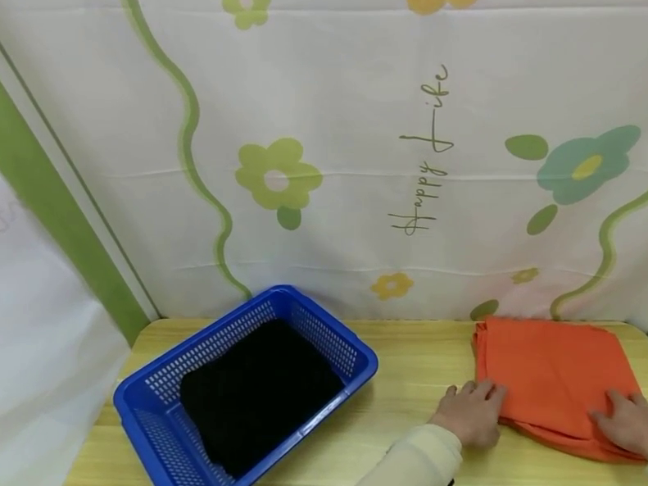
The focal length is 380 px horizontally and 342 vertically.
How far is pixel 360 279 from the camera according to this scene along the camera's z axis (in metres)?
0.70

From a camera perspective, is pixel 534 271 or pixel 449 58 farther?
pixel 534 271

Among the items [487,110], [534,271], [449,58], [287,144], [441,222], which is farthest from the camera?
[534,271]

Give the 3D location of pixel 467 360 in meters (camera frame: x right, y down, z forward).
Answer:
(0.261, 0.236, 0.686)

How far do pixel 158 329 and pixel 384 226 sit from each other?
1.829ft

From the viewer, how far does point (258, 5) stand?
15.11 inches

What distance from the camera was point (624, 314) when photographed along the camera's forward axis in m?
0.75

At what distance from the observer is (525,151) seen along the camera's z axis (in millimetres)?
476

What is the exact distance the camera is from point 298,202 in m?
0.56

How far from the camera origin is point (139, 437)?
526 millimetres

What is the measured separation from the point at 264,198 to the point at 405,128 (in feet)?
0.74

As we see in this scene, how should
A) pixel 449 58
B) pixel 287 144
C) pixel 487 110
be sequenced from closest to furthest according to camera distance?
pixel 449 58 → pixel 487 110 → pixel 287 144

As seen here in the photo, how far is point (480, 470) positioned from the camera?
1.857ft

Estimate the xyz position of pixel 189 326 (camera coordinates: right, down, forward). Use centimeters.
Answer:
(-30.1, 20.7, 85.3)

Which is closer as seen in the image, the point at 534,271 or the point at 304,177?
the point at 304,177

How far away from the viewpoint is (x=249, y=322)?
714 mm

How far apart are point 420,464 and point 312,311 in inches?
13.83

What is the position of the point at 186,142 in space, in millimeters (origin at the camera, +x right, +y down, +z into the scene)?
(-185, -151, 517)

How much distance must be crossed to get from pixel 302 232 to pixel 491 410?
0.40 meters

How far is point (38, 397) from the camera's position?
517 mm

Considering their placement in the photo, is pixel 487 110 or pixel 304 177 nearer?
pixel 487 110

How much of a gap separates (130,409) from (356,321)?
439mm

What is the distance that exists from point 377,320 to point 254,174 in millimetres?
445
